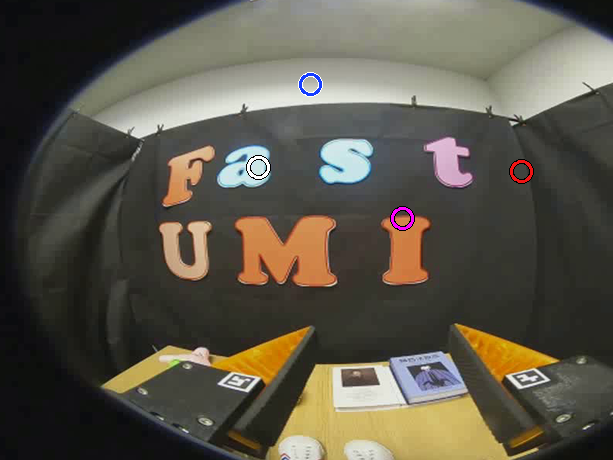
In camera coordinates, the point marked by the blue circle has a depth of 1692 millimetres.
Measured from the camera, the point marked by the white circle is 981 millimetres away.
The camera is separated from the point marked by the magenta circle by 840 millimetres.
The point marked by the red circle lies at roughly 810 millimetres from the camera.
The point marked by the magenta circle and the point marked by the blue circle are 1559 millimetres apart.
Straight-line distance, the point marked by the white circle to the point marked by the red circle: 1151 millimetres.
